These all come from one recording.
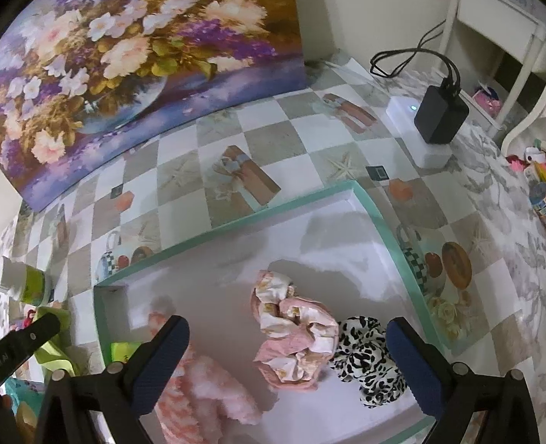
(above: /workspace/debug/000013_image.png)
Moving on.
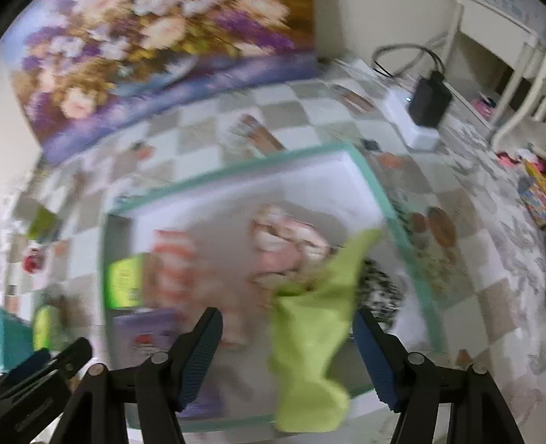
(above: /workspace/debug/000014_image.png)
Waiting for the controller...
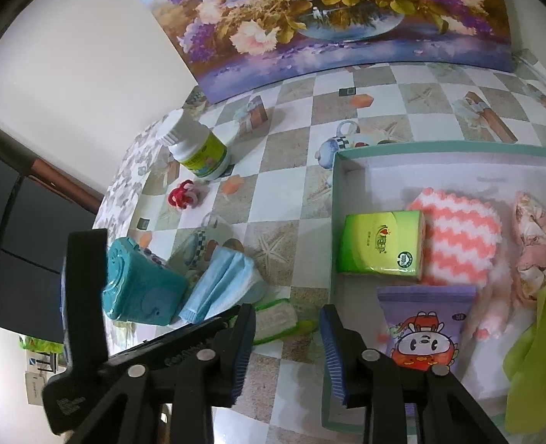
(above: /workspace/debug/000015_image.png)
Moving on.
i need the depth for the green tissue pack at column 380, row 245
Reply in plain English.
It's about 152 mm away.
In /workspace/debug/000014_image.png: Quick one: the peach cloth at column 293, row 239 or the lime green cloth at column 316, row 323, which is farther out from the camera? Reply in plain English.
The peach cloth, by depth.
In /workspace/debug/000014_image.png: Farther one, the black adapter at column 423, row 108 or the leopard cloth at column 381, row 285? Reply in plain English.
The black adapter, by depth.
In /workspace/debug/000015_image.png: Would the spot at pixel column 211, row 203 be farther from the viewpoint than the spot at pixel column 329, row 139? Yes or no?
Yes
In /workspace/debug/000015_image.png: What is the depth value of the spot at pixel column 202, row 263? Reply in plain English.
Its depth is about 272 mm.
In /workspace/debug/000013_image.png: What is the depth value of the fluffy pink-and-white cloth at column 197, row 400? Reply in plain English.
Roughly 127 mm from the viewpoint.
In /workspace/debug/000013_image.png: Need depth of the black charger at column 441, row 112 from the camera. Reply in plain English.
About 187 mm.
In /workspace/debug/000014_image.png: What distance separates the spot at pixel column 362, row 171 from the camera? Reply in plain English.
Depth: 237 mm.
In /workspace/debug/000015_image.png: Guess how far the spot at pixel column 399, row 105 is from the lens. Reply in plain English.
238 mm.
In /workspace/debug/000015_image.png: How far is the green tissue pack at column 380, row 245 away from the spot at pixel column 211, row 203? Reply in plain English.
Roughly 226 mm.
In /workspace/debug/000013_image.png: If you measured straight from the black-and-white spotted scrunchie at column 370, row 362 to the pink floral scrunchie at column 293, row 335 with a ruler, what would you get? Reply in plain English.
It comes to 59 mm.
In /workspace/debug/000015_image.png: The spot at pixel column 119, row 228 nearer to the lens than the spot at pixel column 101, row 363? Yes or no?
No
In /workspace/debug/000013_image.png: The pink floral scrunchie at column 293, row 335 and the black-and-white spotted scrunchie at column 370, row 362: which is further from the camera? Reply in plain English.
The pink floral scrunchie, it's more distant.
